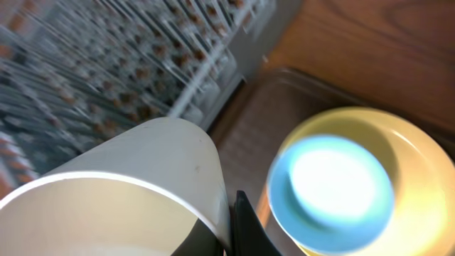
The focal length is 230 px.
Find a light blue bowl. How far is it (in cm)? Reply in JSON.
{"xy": [330, 190], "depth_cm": 27.9}
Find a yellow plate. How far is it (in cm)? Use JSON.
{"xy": [417, 234], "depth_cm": 23.9}
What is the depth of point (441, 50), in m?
0.280
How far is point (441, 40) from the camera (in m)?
0.283
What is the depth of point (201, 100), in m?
0.290
